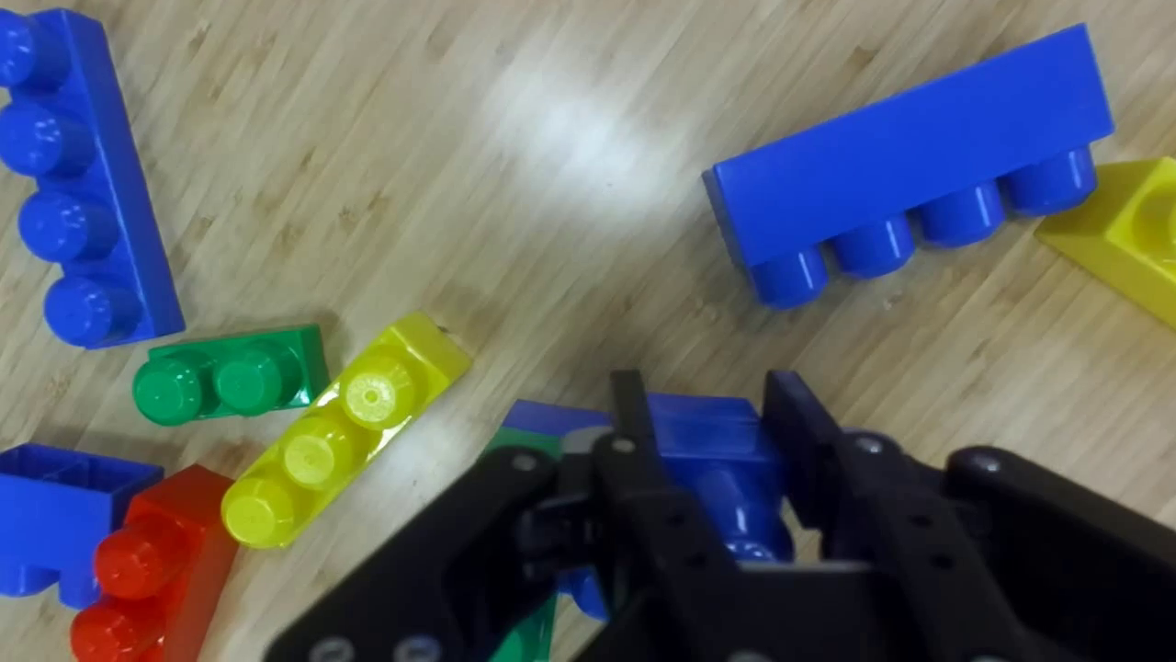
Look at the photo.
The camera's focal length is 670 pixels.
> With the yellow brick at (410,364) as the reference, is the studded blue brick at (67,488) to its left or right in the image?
left
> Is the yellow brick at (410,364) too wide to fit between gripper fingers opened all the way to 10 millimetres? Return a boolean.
true
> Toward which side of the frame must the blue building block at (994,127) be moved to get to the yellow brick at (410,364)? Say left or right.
left
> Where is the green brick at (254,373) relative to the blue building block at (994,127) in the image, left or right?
left
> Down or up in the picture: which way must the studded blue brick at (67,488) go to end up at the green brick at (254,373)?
up
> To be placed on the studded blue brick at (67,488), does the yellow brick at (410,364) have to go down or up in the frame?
down
